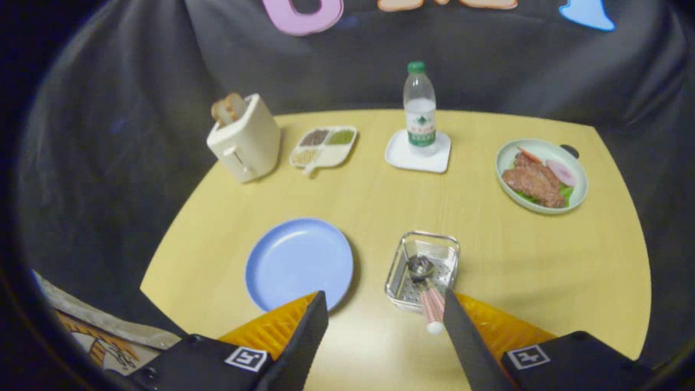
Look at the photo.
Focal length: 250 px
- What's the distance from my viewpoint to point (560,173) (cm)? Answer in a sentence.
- From where the picture was taken, point (560,173) is about 34.8 centimeters away.
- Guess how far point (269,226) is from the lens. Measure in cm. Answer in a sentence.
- Point (269,226) appears at a camera distance of 52.5 centimeters.
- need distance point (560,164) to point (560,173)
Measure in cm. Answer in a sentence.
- Going straight from point (560,164) to point (560,173) covers 5.5 centimeters.
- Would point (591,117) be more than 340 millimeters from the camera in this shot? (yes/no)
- yes
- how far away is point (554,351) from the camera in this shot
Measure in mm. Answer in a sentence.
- The distance between the lens and point (554,351) is 48 millimeters.
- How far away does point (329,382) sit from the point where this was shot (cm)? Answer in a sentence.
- In camera coordinates, point (329,382) has a depth of 27.9 centimeters.
